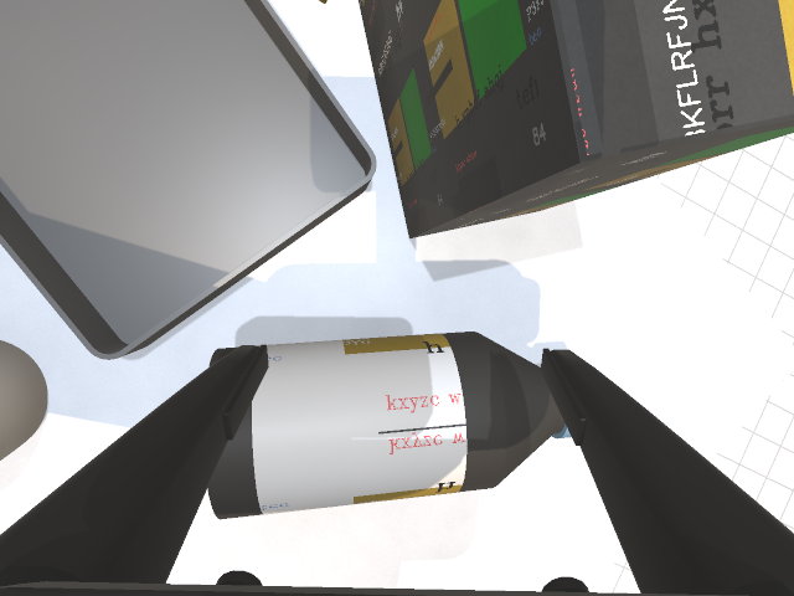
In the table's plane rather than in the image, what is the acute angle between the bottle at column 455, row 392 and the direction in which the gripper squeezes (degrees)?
about 4°
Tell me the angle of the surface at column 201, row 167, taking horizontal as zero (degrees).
about 0°
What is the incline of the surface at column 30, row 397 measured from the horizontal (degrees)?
about 86°
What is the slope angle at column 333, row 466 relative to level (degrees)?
about 13°
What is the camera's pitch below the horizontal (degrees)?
about 81°
